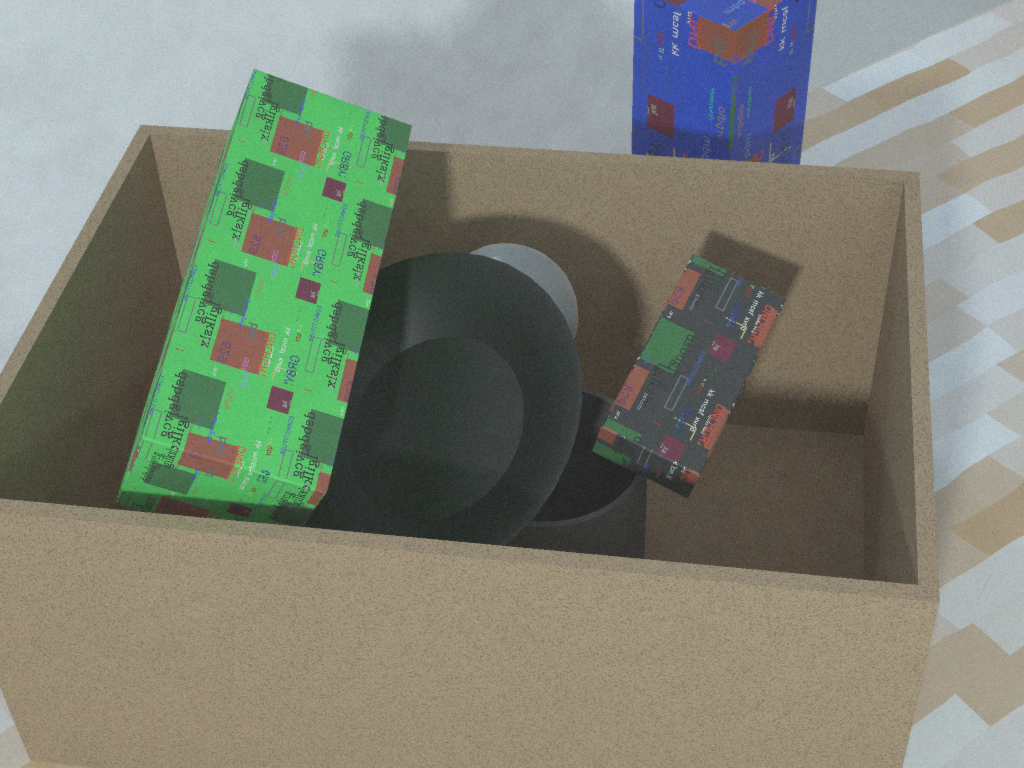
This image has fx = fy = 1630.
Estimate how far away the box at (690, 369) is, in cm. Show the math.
Physical size ≈ 10.2 cm
Edge pixels: (639, 473), (737, 276)
Size in pixels = √((737 - 639)² + (473 - 276)²) = 220 px
Depth = focal length · physical size / size in pixels = 1630 · 10.2 / 220 = 75.6 cm
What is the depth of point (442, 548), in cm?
59.9
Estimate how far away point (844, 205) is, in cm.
77.1
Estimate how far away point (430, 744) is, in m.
0.682
